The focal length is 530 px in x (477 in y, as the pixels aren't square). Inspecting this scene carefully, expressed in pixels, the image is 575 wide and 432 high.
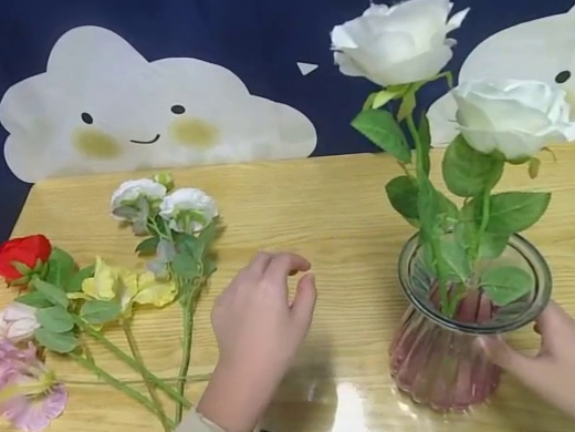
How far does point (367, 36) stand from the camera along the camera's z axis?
0.305m

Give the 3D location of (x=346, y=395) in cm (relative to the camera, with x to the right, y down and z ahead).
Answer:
(5.9, 20.2, 55.2)

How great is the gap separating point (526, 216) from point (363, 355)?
273mm

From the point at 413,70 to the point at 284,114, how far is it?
0.388 m

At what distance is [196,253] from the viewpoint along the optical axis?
2.024 ft

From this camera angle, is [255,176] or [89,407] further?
[255,176]

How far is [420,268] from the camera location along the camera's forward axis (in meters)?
0.412

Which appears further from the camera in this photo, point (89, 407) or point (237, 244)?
point (237, 244)

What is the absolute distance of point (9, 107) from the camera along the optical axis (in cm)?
68.5

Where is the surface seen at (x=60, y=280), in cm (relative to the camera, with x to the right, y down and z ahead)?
(-29.3, 9.2, 67.2)

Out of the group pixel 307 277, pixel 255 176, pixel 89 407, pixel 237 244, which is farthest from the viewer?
pixel 255 176

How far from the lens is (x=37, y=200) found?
30.92 inches

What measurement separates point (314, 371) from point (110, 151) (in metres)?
0.443

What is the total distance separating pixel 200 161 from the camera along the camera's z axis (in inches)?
30.37

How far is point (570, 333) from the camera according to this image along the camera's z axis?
0.379m

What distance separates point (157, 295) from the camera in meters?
0.637

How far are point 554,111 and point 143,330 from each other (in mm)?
497

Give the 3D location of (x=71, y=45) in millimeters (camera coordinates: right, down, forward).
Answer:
(-257, -225, 606)

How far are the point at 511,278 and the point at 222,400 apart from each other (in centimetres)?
22.9

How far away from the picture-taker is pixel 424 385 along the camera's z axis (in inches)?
19.73

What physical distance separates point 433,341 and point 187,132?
1.437 feet

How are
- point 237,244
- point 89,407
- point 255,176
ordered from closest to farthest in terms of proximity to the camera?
point 89,407 < point 237,244 < point 255,176
